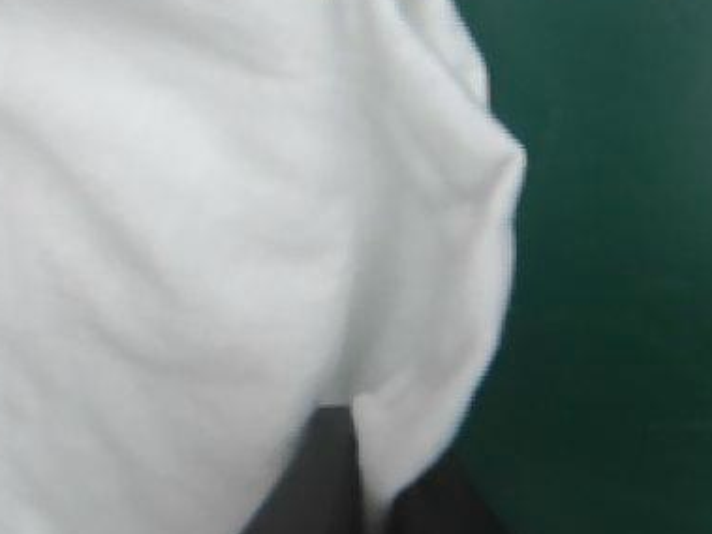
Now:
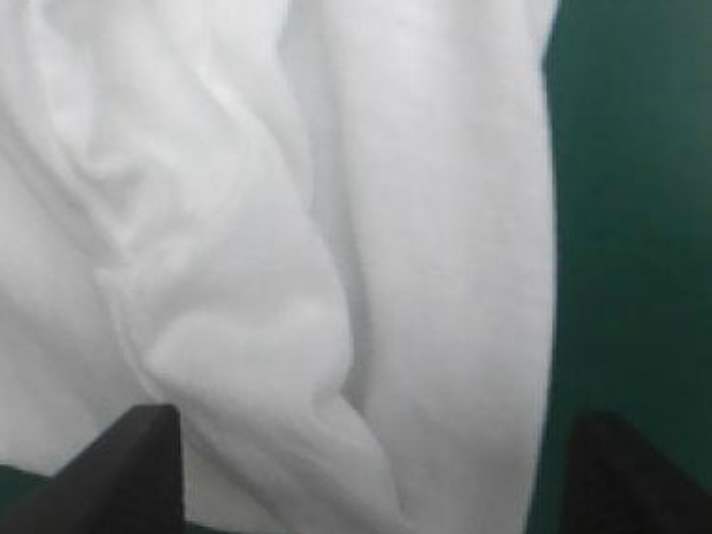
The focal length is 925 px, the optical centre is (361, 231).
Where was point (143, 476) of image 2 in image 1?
on the gripper
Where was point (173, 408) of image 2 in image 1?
on the gripper
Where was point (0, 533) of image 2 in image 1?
on the gripper
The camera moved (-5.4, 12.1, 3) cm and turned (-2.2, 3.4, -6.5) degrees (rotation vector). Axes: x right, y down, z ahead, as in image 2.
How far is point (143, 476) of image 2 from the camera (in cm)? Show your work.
In image 1: it moves with the camera, so can't triangulate
Depth by eye ≈ 10.2 cm
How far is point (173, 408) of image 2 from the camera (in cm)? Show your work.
In image 1: it moves with the camera, so can't triangulate
Depth by eye ≈ 11.7 cm
